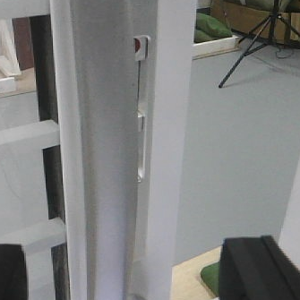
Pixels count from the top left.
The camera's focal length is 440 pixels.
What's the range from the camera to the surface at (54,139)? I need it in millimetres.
It's 231 mm away.
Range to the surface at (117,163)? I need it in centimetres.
Somewhere near 25.8 cm.
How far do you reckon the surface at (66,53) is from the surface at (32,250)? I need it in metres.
I'd say 0.142 m.
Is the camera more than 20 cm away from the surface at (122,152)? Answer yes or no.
yes
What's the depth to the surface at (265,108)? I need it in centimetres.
About 230.4 cm.
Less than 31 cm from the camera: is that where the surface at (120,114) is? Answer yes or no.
yes
